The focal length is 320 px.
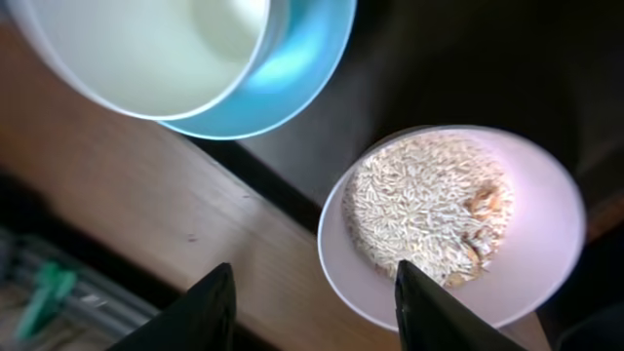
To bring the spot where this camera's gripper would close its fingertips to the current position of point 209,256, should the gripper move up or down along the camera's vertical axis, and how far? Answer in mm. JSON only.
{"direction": "down", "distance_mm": 27}

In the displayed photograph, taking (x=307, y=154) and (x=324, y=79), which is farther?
(x=307, y=154)

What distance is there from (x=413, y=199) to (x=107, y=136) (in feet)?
0.668

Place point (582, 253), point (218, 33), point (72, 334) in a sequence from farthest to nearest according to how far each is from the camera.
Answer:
point (72, 334) → point (582, 253) → point (218, 33)

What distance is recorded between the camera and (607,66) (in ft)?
0.514

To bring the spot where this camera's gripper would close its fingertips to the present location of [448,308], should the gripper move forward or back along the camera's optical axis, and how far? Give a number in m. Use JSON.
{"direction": "back", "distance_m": 0.030}

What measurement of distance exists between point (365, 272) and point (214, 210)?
0.362 feet

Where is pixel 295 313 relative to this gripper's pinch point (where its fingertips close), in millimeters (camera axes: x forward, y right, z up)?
(152, -10, -74)

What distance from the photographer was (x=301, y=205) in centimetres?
20.8

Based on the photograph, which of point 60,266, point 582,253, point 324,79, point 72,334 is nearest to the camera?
point 324,79

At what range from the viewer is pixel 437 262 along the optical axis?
0.667ft

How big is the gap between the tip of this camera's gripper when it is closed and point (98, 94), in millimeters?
89

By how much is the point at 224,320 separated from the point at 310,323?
181 mm

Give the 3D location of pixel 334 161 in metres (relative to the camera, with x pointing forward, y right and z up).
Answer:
(0.194, 0.016, 0.008)

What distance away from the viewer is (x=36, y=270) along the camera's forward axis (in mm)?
235

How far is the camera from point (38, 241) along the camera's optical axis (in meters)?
0.237

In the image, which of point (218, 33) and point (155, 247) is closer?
point (218, 33)

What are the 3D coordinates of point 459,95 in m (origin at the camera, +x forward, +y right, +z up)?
(0.171, 0.082, 0.043)

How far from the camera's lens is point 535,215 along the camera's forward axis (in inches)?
6.66

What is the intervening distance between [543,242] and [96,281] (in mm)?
301

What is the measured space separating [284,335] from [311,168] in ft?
0.495

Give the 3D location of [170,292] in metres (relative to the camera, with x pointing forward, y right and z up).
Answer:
(0.255, -0.113, -0.096)

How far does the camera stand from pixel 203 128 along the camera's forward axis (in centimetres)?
14.8

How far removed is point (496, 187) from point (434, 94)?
0.066m

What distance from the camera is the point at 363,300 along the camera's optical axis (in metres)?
0.183

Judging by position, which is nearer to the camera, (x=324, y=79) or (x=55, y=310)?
(x=324, y=79)

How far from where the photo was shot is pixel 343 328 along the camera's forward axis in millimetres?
245
